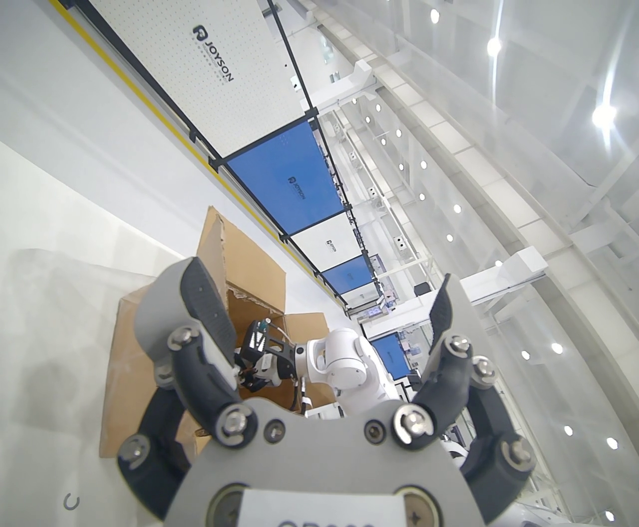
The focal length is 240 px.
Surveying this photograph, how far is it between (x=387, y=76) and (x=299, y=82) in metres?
6.407

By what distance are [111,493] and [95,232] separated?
392 millimetres

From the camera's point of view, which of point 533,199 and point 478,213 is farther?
point 478,213

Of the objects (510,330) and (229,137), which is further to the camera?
(510,330)

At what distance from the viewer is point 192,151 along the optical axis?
2.146 m

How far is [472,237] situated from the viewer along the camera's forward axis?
643.5 cm

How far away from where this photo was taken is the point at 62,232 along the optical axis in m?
0.343

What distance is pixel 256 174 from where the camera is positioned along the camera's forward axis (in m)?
2.706

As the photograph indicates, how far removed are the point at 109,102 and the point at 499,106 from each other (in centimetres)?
658.3

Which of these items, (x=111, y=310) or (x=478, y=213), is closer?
(x=111, y=310)

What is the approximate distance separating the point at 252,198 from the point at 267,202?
0.676 feet

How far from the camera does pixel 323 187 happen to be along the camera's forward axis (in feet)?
10.302

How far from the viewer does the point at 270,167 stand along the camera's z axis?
269.3 cm

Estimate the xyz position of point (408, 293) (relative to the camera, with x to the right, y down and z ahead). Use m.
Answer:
(2.493, 0.884, 7.172)

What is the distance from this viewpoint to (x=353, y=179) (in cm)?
768.2

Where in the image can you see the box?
(238,270)

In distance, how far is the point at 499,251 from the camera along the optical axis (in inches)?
226.60

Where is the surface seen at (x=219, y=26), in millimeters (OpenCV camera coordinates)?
(-768, -1714, 1598)
